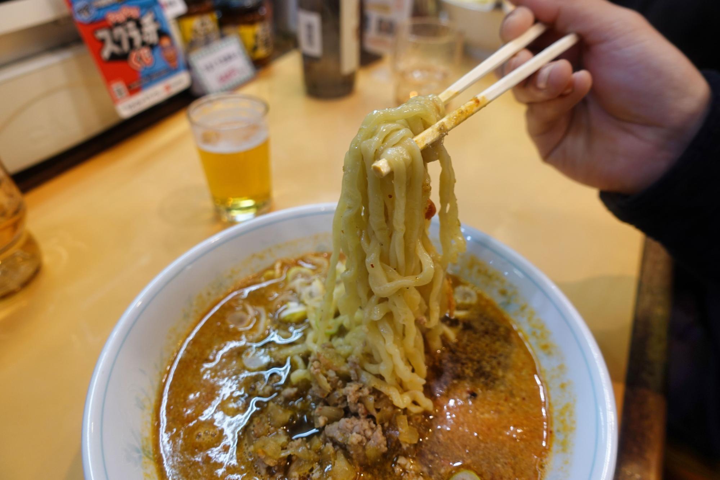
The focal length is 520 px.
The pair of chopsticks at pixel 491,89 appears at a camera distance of 23cm.
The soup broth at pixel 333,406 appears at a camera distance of 24cm.
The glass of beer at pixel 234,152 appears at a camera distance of 32cm.
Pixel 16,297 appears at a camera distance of 29cm.
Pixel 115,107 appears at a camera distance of 39cm.
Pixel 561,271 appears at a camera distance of 31cm.
